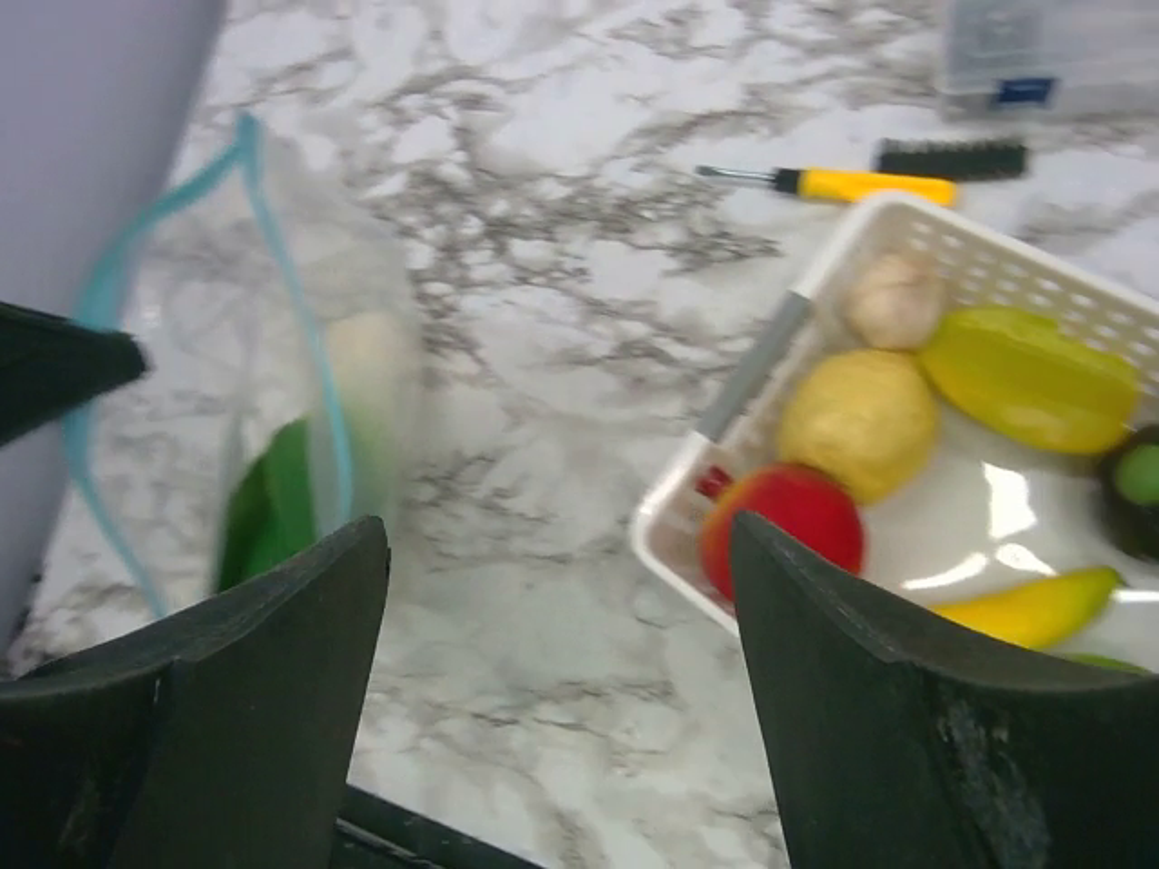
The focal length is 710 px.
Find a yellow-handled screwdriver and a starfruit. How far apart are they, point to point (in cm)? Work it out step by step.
Yellow-handled screwdriver: pixel (852, 181), depth ≈ 40.3 cm
Starfruit: pixel (1031, 377), depth ≈ 32.1 cm
Gap across the image ≈ 12.9 cm
Depth gap = 40.3 - 32.1 = 8.2 cm
Total distance = sqrt(gap across the image^2 + depth gap^2) = sqrt(12.9^2 + 8.2^2) = 15.3 cm
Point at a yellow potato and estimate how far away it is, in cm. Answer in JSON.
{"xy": [866, 420], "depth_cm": 31.9}
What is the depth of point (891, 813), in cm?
7.2
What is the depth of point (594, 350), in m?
0.454
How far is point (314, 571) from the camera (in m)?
0.110
